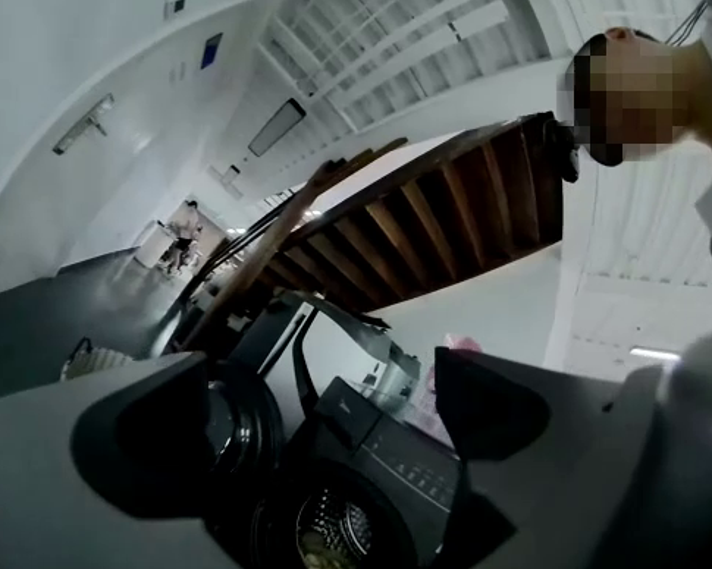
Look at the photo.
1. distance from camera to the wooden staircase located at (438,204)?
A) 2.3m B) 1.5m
B
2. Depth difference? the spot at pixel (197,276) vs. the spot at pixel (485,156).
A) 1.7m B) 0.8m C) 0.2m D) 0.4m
A
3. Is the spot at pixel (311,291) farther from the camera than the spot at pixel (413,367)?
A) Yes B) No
A
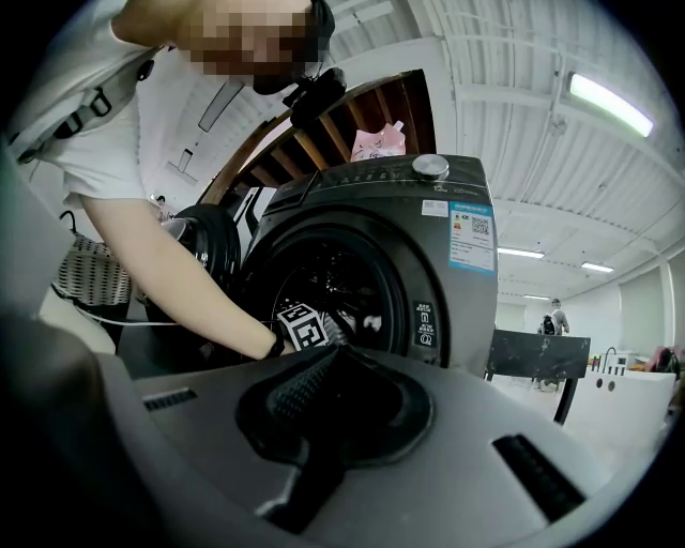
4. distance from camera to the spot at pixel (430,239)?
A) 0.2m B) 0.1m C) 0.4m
A
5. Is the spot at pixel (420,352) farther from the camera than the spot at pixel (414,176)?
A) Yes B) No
B
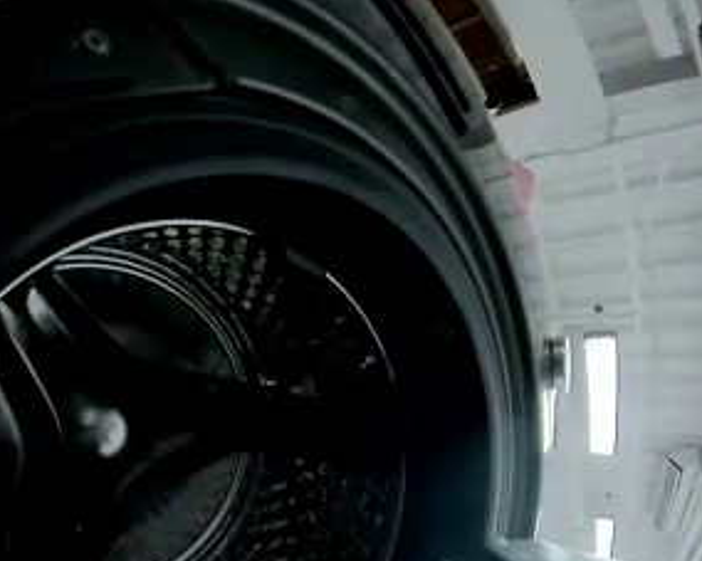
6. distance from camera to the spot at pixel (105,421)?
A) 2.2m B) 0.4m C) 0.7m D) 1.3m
B
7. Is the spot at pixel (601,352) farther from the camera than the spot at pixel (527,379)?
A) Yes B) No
A
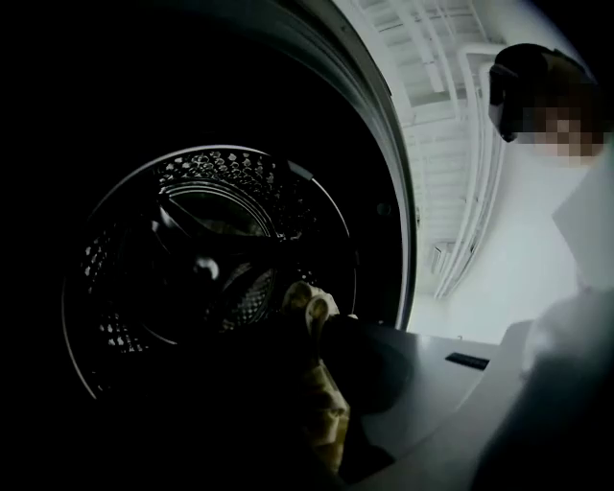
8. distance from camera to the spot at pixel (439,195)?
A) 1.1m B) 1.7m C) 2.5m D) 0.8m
B
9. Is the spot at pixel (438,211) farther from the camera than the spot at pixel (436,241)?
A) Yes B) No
B
